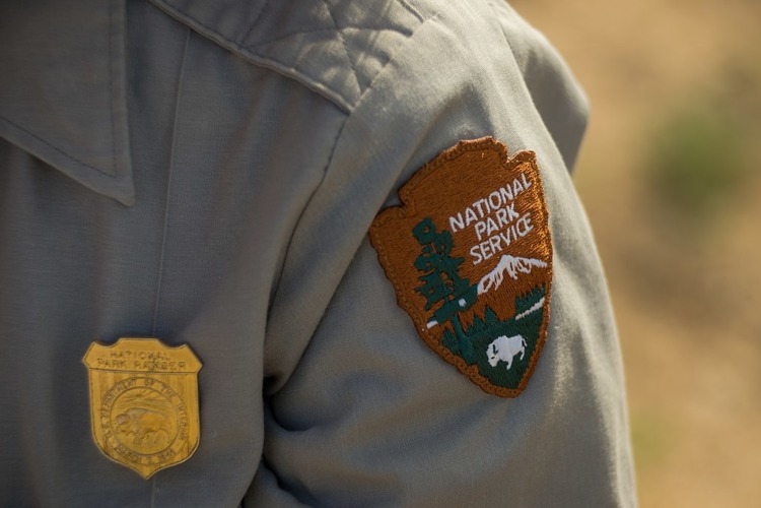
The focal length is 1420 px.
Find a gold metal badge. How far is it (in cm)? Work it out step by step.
Position in the image: (144, 402)
Edge pixels: (127, 337), (161, 468)
Span in the image = sqrt((161 - 127)^2 + (468 - 337)^2) = 135 px
True span ≈ 5.2 cm
Depth = focal length * true span / span in the image = 1420 * 5.2 / 135 = 54.7 cm
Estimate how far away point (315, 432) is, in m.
0.547
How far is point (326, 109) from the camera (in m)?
0.521
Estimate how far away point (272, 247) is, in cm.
52.1
